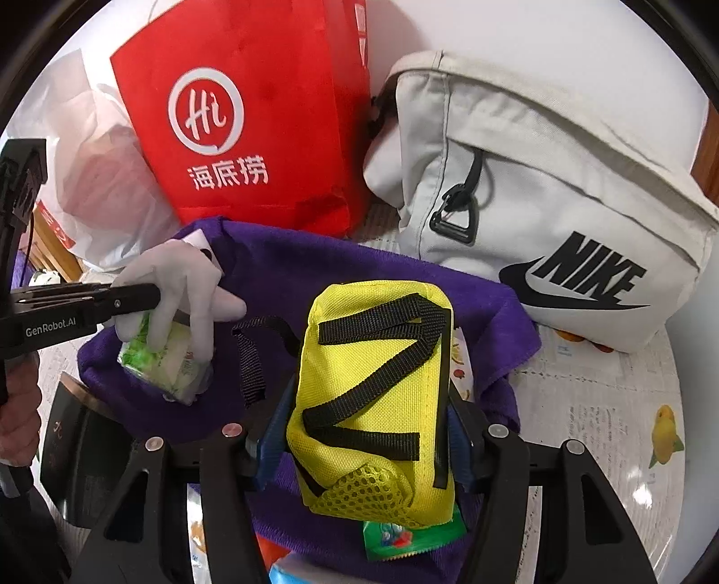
- viewer distance to the spot at (139, 346) (centimetres): 17
- the spot at (581, 376) vs the spot at (550, 259) nearer: spot at (550, 259)
- more distant: the spot at (522, 395) or the spot at (487, 406): spot at (522, 395)
- distance camera to the spot at (137, 304) (centimetres): 14
- depth to the spot at (195, 342) (centimetres): 17
